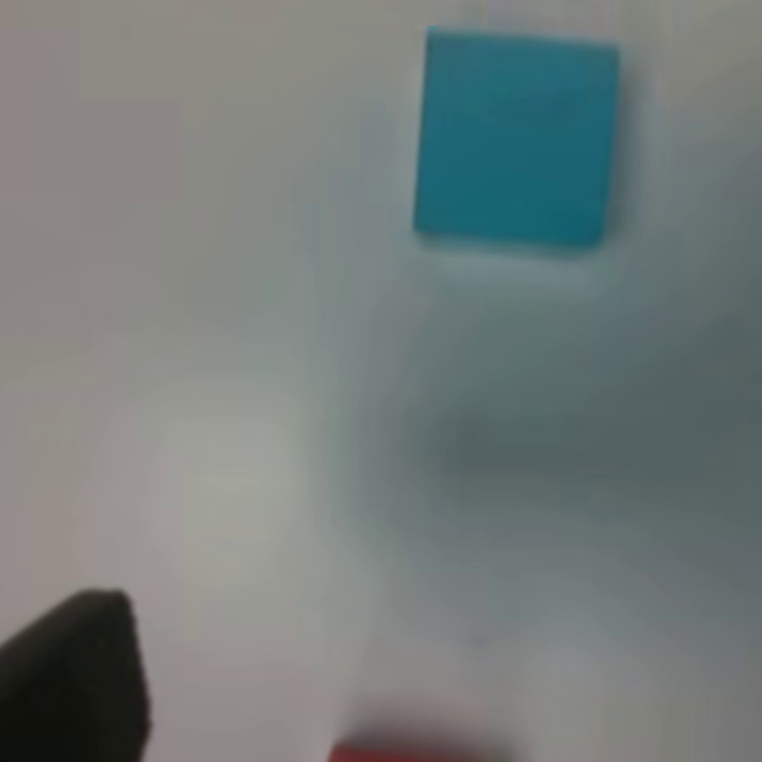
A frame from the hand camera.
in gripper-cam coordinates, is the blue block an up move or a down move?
up
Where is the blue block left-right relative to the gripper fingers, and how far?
right: 6 mm
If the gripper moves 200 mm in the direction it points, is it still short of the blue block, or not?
no
